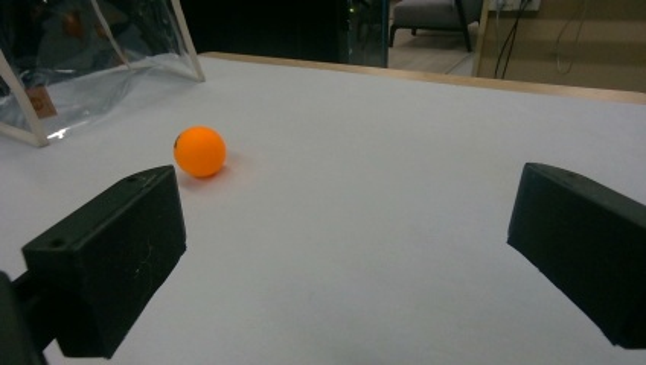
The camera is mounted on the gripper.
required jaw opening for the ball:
38 millimetres
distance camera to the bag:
378 millimetres
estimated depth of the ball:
253 millimetres
